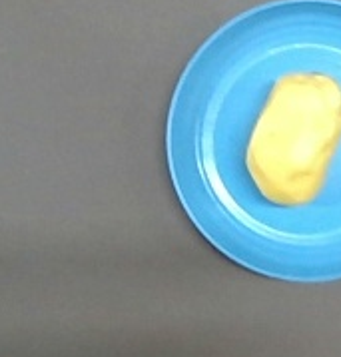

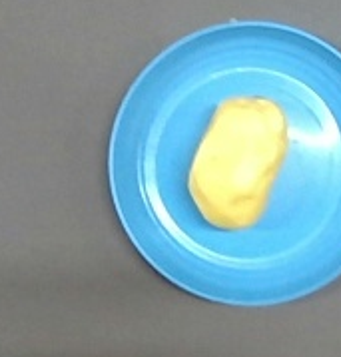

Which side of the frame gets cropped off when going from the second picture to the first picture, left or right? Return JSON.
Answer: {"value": "right"}
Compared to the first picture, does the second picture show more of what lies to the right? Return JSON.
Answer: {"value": "yes"}
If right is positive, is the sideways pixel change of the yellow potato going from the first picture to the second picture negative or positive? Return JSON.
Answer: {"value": "negative"}
